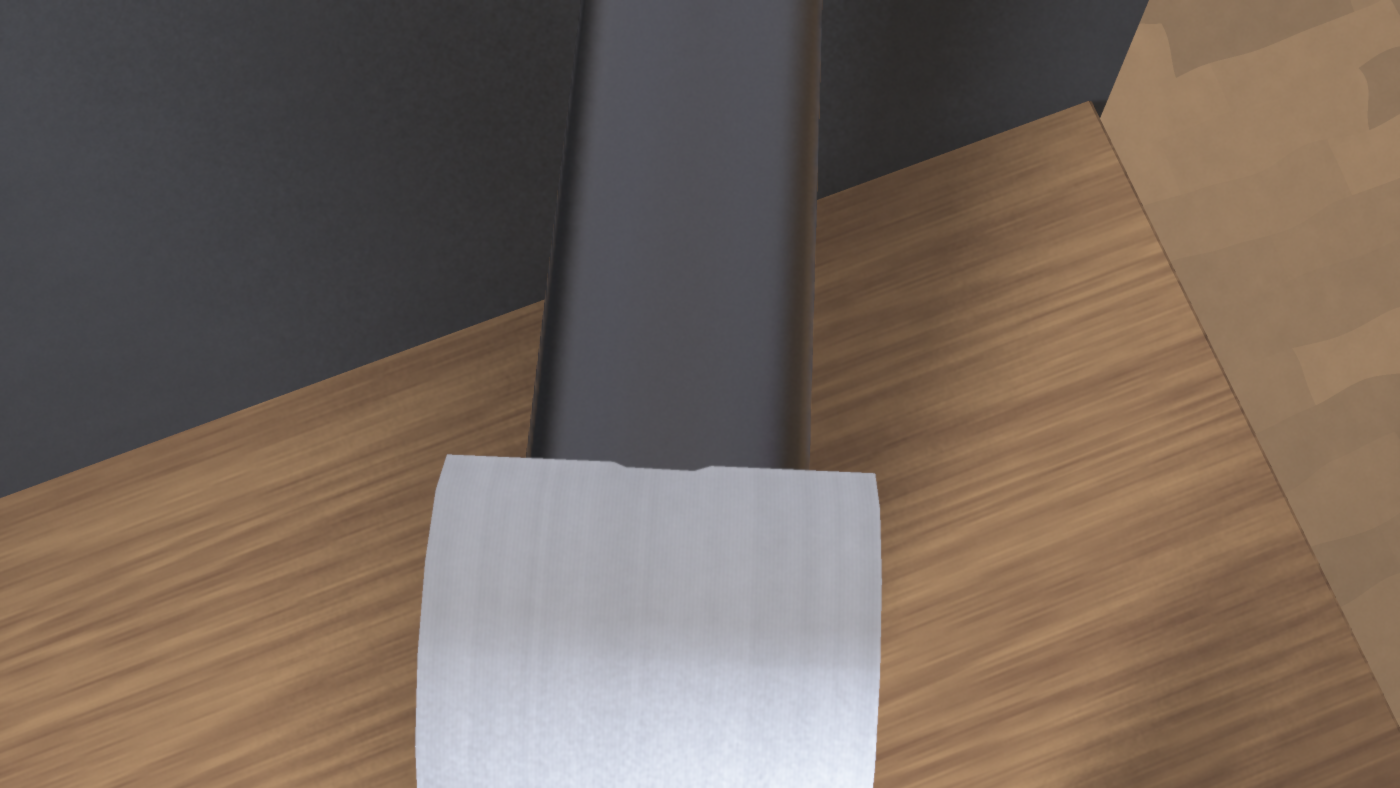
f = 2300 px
camera proximity point (200, 350) vs point (736, 326) ... point (736, 326)
point (365, 606) depth value (cm) ... 105.0
less depth (point (254, 579) vs point (718, 416)) ... point (718, 416)
distance between point (365, 606) and point (637, 29) (cm) ... 67.1
